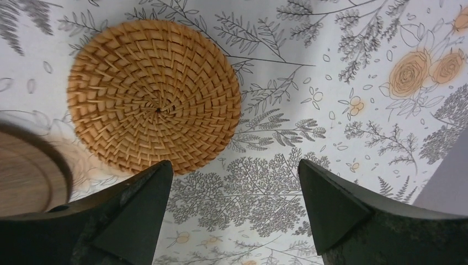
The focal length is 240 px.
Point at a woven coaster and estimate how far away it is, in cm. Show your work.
Location: (153, 93)
Edges: (68, 94), (240, 99)
Span in the image = √((240 − 68)² + (99 − 94)²) = 172 px
True span ≈ 10.4 cm
Depth = focal length × true span ÷ span in the image = 240 × 10.4 ÷ 172 = 14.5 cm
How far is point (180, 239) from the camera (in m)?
0.221
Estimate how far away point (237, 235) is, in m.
0.238
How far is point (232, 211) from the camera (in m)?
0.221
